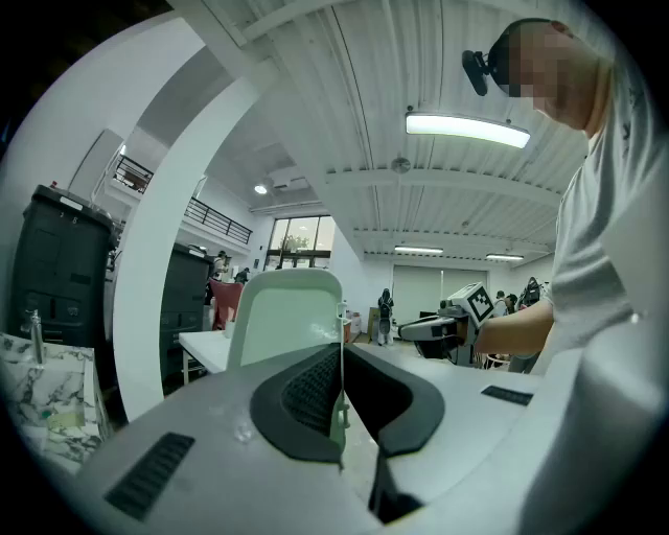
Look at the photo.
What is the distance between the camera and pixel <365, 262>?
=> Close to 556.4 centimeters.
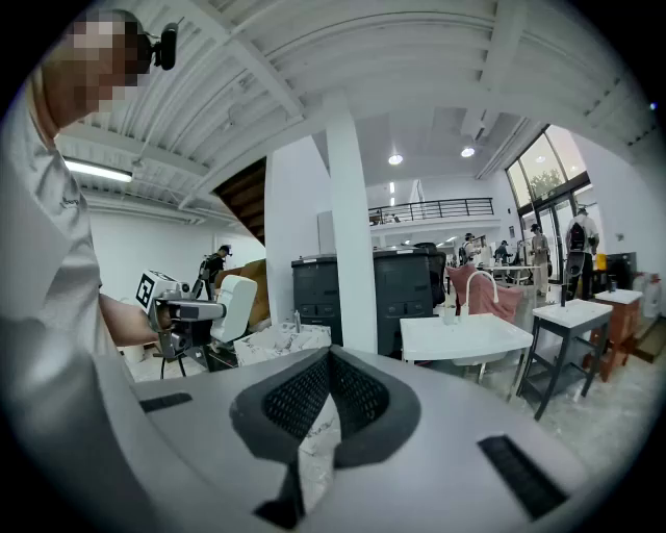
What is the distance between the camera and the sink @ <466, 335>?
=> Close to 71.4 centimeters.
